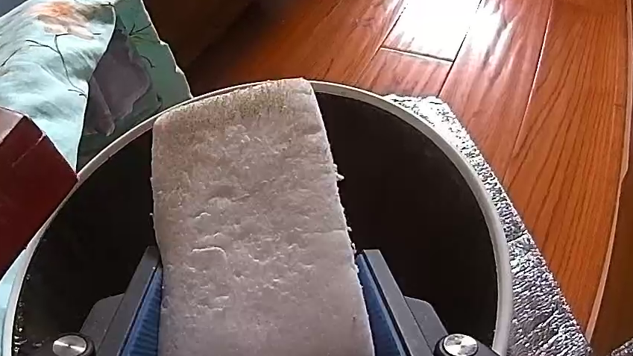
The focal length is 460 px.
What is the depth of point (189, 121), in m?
0.126
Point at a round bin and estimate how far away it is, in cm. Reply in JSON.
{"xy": [90, 255], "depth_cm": 21.1}
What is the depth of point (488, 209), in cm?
14.0
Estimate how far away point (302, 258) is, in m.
0.098
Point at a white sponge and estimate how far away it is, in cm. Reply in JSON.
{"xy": [264, 306], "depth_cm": 9.4}
